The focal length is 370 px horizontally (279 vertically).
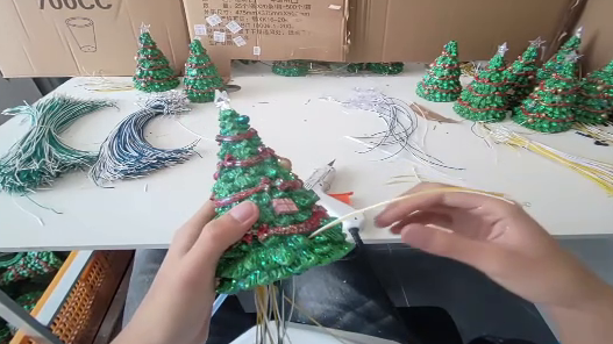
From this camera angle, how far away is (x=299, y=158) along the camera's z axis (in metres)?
0.60

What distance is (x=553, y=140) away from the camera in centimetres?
66.8

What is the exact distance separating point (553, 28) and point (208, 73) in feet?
2.59

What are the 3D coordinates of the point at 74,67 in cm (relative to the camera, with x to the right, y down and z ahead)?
(-57.0, -34.0, 85.8)

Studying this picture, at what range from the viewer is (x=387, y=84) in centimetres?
86.6

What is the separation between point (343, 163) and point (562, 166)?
359mm

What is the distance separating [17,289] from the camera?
1.15 m

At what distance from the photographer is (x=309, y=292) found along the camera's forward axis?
620 millimetres

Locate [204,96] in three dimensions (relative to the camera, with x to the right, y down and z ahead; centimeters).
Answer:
(-21.8, -21.6, 76.3)

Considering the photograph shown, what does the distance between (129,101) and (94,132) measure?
0.446ft

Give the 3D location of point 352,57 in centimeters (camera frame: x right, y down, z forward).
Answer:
(11.3, -37.0, 84.1)

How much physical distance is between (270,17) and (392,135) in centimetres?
44.5

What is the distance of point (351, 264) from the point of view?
2.112 feet

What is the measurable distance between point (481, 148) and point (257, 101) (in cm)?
46.6

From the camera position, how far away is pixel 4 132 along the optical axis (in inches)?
25.72

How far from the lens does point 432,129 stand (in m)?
0.70

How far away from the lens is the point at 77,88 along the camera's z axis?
0.79 m
